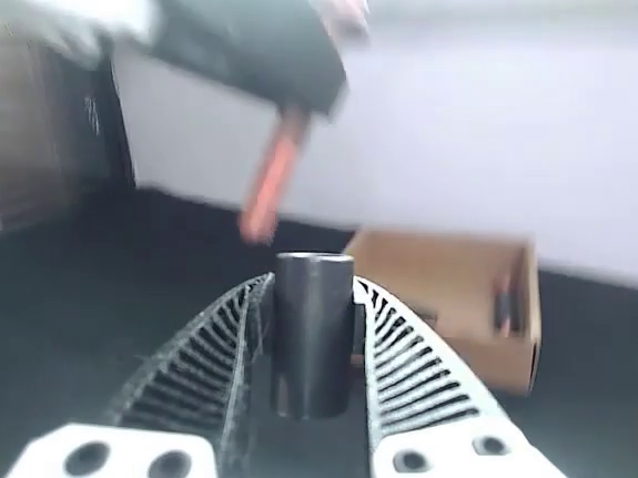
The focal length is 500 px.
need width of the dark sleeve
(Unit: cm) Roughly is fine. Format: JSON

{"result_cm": 2}

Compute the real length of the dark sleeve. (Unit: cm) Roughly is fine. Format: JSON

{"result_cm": 4}

